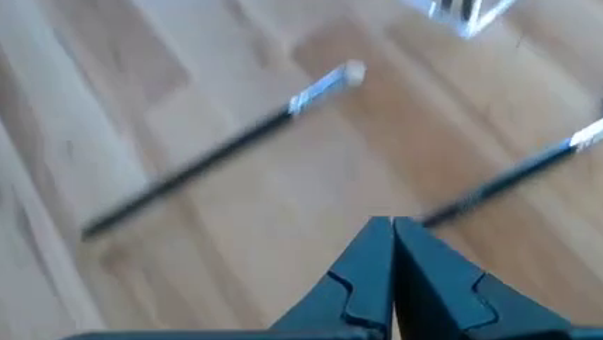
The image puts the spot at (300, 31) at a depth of 23.1cm.
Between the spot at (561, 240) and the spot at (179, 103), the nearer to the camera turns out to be the spot at (561, 240).
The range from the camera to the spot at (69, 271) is 20.7cm.
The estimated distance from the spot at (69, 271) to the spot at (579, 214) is 21.4cm.
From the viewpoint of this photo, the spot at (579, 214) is 17.3cm away.
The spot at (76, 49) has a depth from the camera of 25.3cm.
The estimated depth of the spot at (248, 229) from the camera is 19.8cm.
